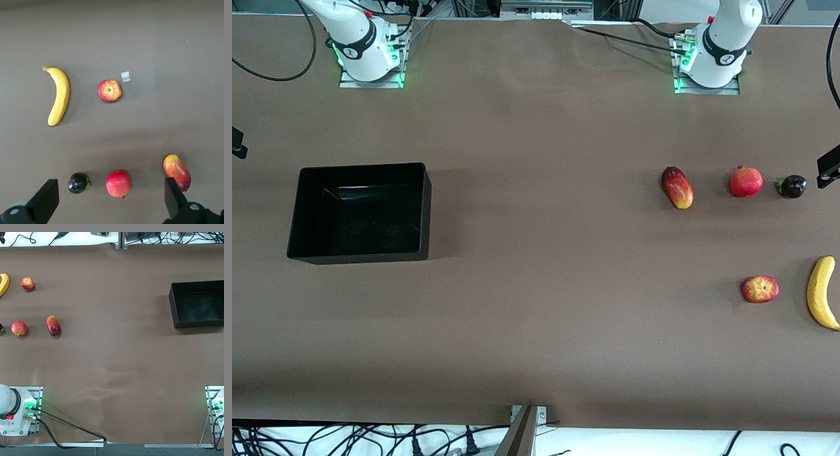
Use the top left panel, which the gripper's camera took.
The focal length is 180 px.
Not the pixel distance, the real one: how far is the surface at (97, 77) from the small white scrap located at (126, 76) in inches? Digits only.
3.6
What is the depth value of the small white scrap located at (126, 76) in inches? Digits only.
22.3
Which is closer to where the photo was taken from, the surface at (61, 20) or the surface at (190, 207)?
surface at (190, 207)
